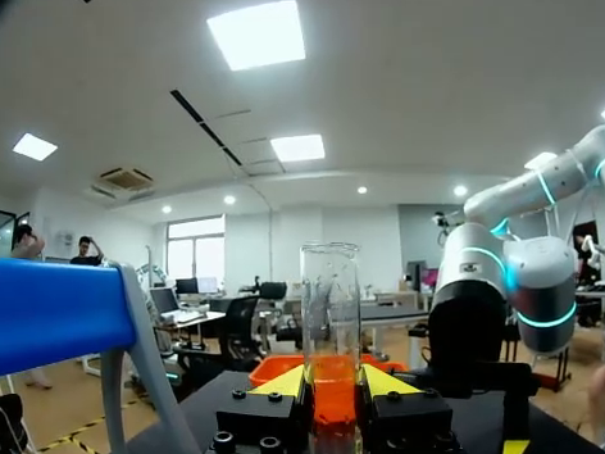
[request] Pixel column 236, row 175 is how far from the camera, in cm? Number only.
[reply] 407.7
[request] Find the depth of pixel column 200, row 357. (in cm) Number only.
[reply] 130.4
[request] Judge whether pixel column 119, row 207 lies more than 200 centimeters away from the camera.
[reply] Yes.
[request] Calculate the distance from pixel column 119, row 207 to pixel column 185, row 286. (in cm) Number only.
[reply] 223.9
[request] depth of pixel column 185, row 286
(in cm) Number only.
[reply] 544.1
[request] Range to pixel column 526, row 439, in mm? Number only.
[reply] 94
